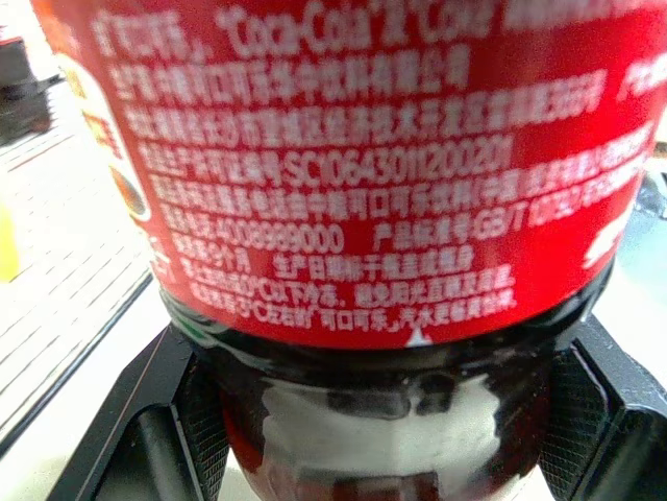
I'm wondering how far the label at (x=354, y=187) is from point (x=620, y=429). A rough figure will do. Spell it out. five centimetres
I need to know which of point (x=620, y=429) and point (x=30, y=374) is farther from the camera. point (x=30, y=374)
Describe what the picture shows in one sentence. A close-up of a cola bottle with a red label covered in white Chinese text, with black gripper fingers on either side of its lower part.
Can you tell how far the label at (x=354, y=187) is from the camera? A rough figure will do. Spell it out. four centimetres
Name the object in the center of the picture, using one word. Bottle
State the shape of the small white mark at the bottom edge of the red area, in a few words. A small triangle
